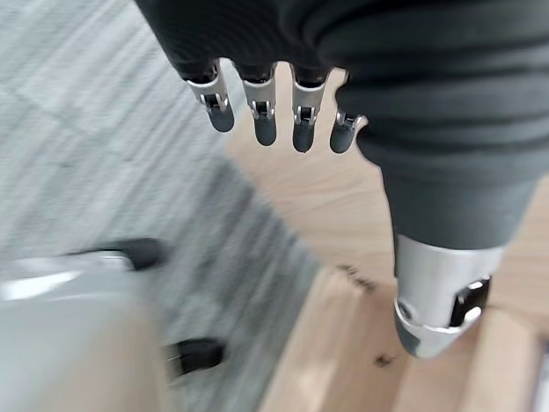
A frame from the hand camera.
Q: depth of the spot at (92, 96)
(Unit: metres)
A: roughly 0.610 metres
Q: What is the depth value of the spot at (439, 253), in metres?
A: roughly 0.070 metres
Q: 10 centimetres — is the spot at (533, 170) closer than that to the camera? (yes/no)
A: yes
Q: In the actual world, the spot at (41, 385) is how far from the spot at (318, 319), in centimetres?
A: roughly 58.0 centimetres
